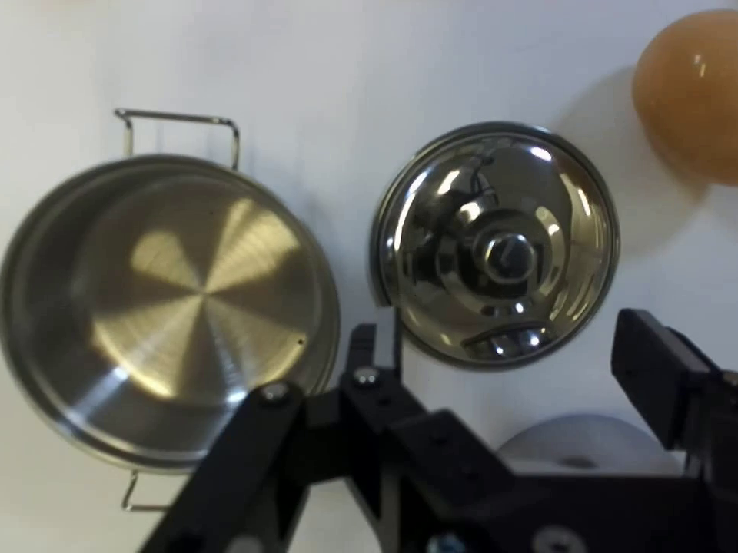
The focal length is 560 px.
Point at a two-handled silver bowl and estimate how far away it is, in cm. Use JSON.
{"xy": [180, 291], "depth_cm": 19.3}
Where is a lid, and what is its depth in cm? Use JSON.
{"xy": [495, 245], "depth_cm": 17.3}
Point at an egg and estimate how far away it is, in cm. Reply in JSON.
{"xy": [726, 100], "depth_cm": 16.7}
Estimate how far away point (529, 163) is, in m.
0.175
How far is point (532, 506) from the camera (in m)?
0.079
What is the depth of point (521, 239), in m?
0.172
